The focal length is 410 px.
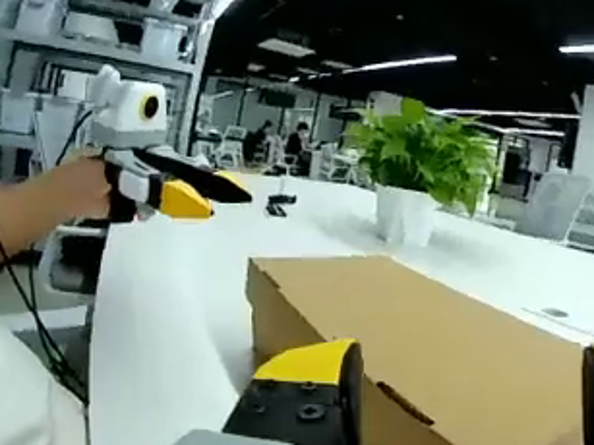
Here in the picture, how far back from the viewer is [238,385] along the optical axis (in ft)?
1.10

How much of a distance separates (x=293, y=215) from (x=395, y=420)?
3.045 ft

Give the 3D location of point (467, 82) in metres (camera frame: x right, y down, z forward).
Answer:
(2.125, -1.808, 4.671)

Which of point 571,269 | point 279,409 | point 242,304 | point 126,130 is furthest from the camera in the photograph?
point 571,269

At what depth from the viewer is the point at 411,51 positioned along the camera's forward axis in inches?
182.80

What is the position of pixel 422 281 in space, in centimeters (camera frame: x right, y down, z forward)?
(11.6, 5.7, 37.2)

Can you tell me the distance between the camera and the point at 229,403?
1.012 ft

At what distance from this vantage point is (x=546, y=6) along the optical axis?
277.8 cm

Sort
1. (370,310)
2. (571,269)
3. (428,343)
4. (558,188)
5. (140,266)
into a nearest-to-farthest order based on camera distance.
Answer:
(428,343), (370,310), (140,266), (571,269), (558,188)

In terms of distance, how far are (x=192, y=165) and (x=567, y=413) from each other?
14.82 inches

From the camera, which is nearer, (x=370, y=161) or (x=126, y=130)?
(x=126, y=130)

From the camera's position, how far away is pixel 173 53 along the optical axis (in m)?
2.46

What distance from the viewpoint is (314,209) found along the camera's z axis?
1243mm

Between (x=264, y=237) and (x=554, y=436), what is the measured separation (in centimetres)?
73.1

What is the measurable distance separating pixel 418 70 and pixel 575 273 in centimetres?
472.6

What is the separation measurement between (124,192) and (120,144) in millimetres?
49

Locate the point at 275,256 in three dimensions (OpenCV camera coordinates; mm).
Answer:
(-40, 59, 727)

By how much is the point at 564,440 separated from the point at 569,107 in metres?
5.38

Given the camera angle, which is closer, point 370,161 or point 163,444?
point 163,444

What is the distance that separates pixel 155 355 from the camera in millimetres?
358

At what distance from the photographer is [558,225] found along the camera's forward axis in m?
1.69

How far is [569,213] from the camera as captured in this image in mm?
1648

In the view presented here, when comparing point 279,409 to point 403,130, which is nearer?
point 279,409
